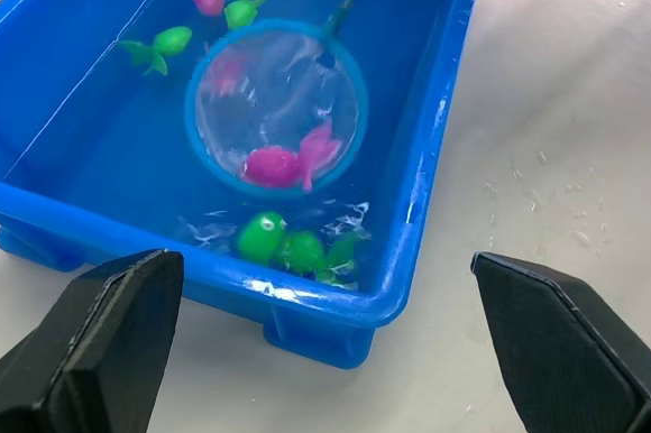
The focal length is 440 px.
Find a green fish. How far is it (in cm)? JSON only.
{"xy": [262, 236], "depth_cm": 18.9}
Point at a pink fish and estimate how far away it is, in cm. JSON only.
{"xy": [285, 163], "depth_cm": 18.8}
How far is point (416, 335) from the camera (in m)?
0.196
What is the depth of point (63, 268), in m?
0.196
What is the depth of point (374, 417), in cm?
18.2
